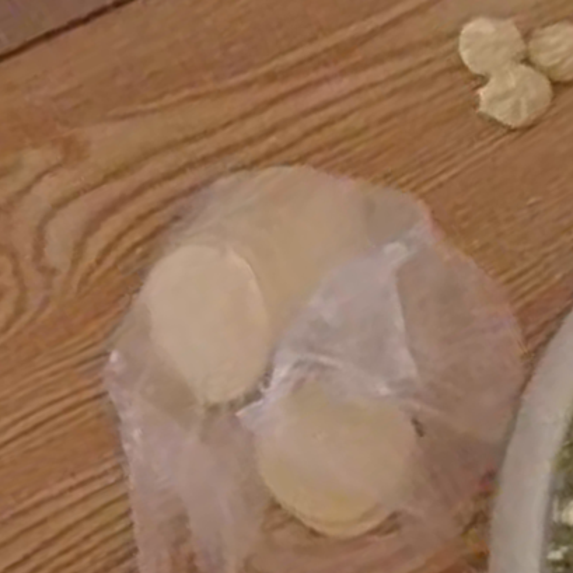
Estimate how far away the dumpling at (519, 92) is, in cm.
51.7
